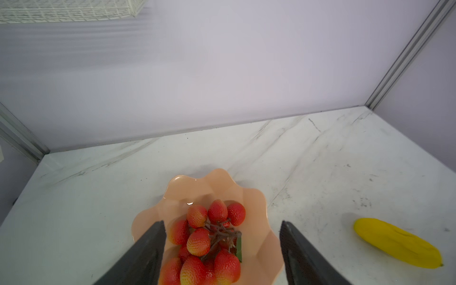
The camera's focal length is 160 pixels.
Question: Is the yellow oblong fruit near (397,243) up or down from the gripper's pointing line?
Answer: down

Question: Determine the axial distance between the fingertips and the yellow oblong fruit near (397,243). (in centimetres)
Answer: 11.5

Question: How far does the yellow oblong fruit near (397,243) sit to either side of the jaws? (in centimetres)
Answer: right by 31.4

